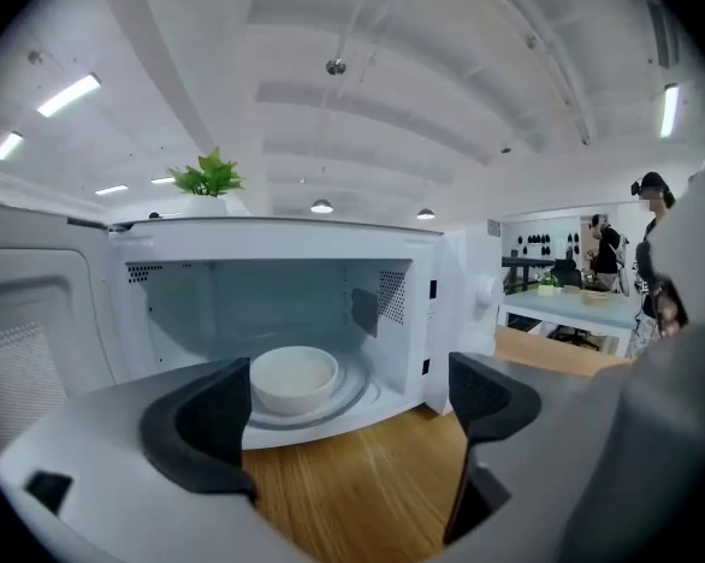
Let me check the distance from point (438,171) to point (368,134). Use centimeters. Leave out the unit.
243
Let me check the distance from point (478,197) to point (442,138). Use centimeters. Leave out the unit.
236
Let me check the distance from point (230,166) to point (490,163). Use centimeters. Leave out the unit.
608
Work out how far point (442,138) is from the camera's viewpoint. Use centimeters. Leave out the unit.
307
